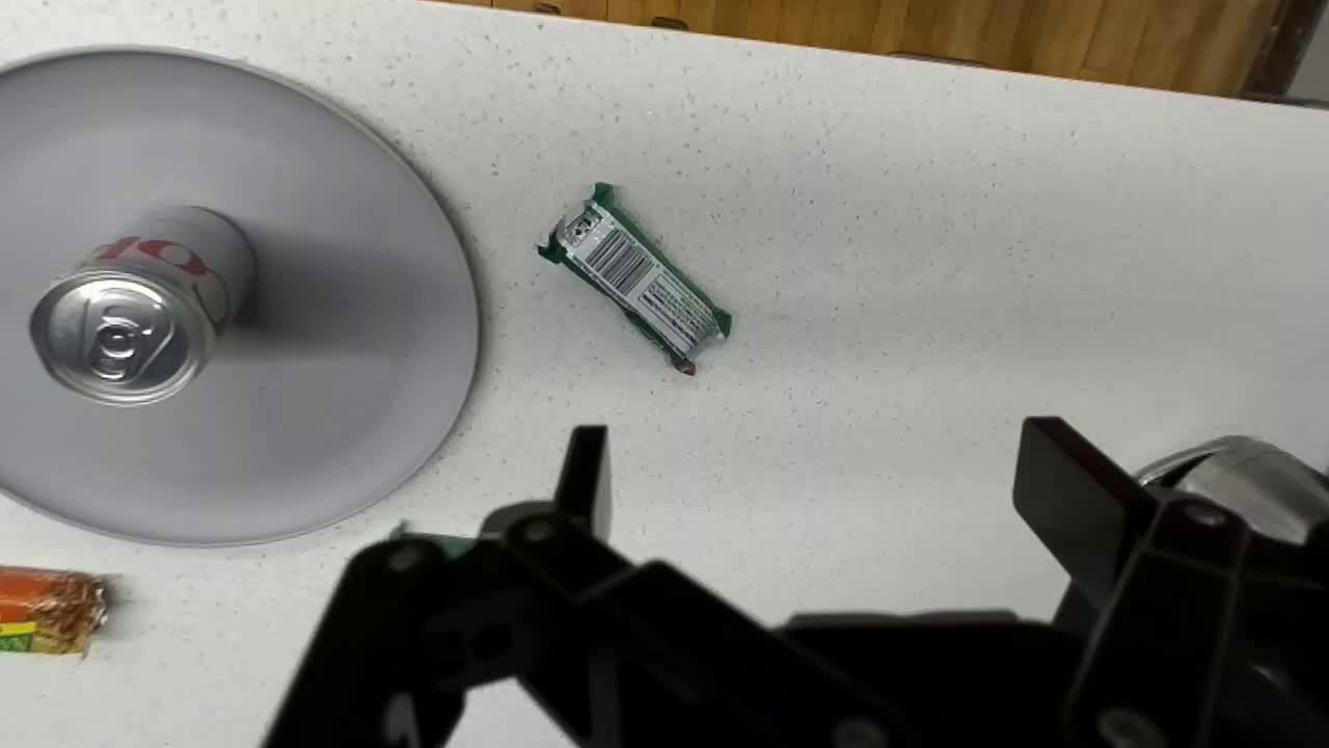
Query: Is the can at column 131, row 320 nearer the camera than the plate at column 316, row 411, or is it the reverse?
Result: The can, by the look of it.
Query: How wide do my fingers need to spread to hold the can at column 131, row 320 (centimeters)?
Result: Probably around 5.8 cm.
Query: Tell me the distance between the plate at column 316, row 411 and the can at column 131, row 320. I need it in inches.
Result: Best guess: 6.0 in.
